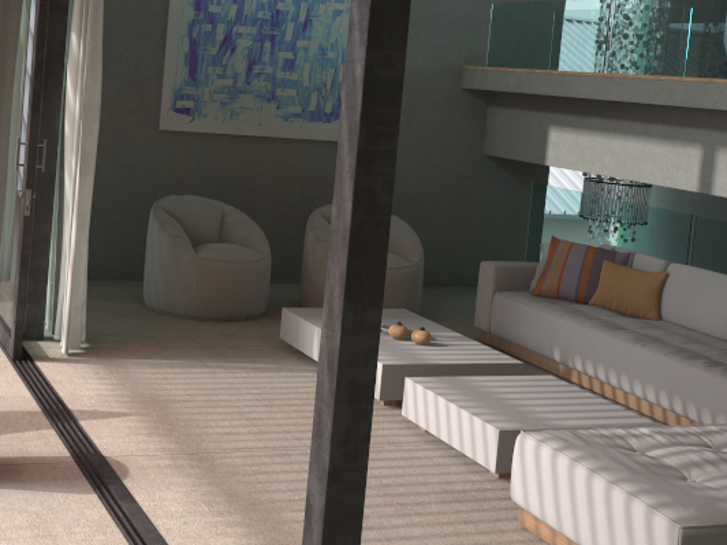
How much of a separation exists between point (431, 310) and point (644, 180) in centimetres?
194

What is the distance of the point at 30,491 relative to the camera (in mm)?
4955

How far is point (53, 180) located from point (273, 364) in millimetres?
1745

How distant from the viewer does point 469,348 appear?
726 cm

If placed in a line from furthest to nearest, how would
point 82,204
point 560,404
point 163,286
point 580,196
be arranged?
1. point 580,196
2. point 163,286
3. point 82,204
4. point 560,404

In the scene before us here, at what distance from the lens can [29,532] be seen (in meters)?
4.55

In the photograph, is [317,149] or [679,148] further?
[317,149]

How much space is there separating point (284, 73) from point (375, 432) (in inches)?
174

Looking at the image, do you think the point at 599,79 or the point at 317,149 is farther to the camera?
the point at 317,149

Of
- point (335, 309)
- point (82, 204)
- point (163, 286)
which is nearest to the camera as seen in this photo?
point (335, 309)

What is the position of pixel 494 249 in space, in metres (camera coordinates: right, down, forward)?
(1.17, -0.22, 11.11)

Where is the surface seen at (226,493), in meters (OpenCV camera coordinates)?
(-0.58, 0.92, 5.13)

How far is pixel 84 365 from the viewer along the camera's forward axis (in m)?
6.91

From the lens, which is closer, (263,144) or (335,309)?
(335,309)

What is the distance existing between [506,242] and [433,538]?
6456mm

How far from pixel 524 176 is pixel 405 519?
644 centimetres

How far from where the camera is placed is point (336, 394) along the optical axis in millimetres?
3329

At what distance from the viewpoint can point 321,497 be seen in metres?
3.39

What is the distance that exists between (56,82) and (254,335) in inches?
86.1

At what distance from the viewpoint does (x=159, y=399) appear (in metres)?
6.40

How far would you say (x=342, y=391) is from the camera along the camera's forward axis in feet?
10.9

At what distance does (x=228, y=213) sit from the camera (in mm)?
9074

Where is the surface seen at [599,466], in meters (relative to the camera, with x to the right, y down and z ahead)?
(0.88, 0.72, 4.73)
